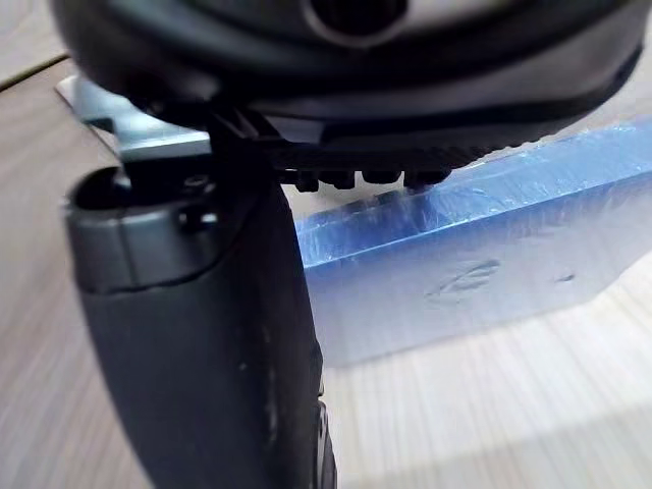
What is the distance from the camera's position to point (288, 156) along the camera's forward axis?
6.5 cm

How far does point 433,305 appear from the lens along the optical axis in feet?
0.539

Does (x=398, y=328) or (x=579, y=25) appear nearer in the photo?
(x=579, y=25)

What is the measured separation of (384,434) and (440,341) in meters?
0.064

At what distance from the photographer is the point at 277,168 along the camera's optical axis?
7.1 cm

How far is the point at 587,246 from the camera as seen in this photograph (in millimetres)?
156

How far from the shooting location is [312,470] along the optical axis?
7.5cm

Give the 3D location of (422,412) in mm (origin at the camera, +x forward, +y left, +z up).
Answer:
(177, -52, -94)

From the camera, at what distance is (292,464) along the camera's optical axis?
6.4cm

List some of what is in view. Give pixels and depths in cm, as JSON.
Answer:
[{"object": "blue folder", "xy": [478, 245], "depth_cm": 13.4}]

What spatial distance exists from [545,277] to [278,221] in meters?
0.166

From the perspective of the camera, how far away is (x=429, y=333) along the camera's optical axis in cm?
18.5

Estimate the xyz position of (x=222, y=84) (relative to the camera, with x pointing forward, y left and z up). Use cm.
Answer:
(4.5, 1.6, 2.5)

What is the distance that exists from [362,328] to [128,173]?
143 millimetres

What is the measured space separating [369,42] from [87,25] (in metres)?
0.040

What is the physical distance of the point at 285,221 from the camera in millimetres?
65

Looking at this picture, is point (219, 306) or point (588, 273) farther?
point (588, 273)

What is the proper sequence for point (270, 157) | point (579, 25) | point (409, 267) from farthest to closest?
point (409, 267)
point (270, 157)
point (579, 25)
